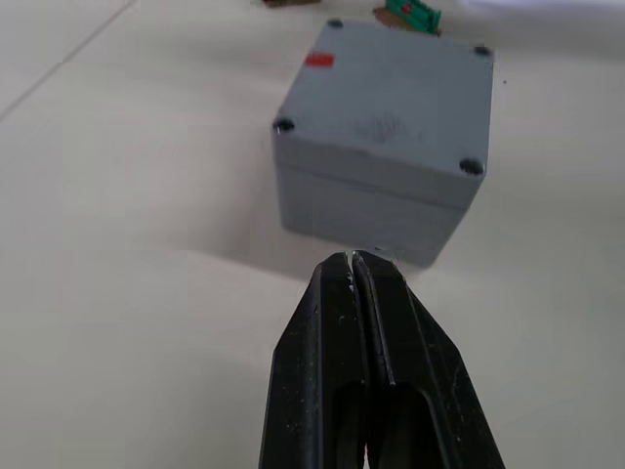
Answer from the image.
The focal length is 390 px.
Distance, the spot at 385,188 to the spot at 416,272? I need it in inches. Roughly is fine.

2 in

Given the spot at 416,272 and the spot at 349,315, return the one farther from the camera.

the spot at 416,272

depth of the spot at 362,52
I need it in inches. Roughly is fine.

6 in

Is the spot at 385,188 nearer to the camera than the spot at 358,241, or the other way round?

the spot at 385,188

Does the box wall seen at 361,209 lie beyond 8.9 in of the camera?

no

